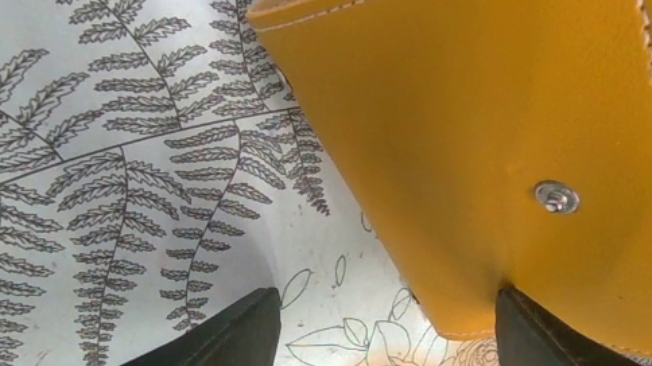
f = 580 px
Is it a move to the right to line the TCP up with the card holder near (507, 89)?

yes

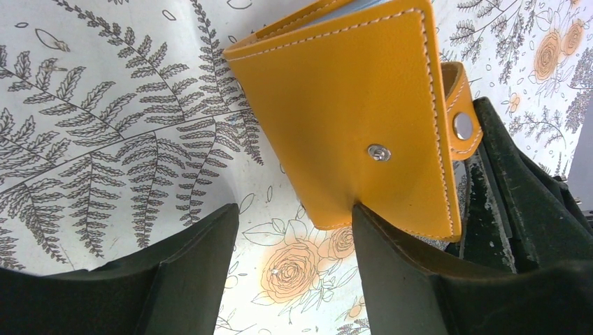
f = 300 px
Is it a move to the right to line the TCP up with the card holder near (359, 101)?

yes

